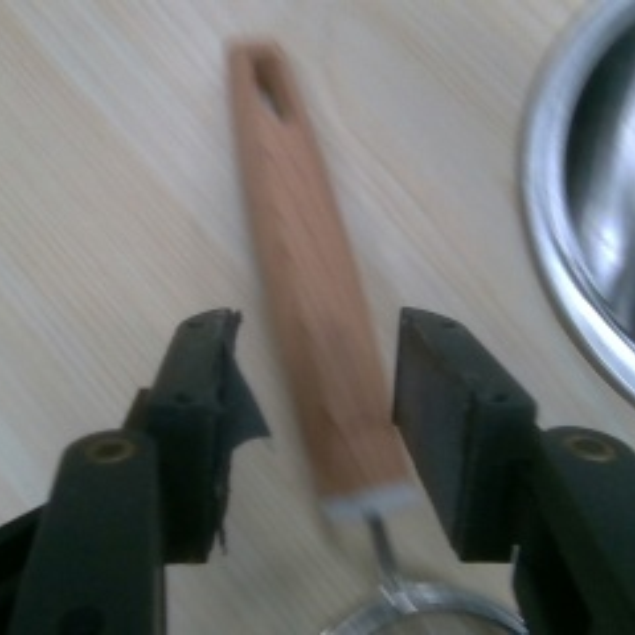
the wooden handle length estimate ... 12 centimeters
